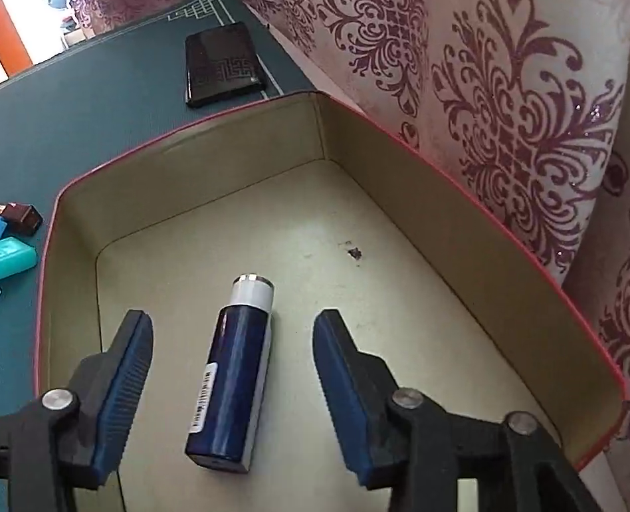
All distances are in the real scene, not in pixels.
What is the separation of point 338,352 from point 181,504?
0.374ft

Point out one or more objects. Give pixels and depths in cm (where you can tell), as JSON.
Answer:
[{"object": "red tin box", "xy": [439, 175]}, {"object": "white cap", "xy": [252, 294], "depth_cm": 17.6}, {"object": "black phone", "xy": [224, 72]}, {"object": "patterned curtain", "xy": [506, 62]}]

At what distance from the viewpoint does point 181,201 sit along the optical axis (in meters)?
0.25

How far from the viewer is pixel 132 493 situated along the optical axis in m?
0.14

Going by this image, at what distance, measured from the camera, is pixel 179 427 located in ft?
0.55

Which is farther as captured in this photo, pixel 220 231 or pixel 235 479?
pixel 220 231

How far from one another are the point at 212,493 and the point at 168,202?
172 millimetres

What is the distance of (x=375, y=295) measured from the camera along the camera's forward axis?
7.96 inches

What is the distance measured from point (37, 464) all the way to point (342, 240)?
191mm

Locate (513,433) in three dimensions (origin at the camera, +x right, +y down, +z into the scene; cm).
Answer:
(4.0, 3.5, 6.8)

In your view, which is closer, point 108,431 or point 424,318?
point 108,431

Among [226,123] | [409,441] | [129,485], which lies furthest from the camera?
[226,123]

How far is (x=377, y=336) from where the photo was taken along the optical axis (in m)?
0.19

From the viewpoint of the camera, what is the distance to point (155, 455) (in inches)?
6.21

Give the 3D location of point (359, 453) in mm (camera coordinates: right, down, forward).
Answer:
(10, 37, 71)

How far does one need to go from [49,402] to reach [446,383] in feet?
0.50

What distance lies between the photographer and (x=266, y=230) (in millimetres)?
236

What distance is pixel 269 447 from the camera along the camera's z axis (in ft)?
0.53
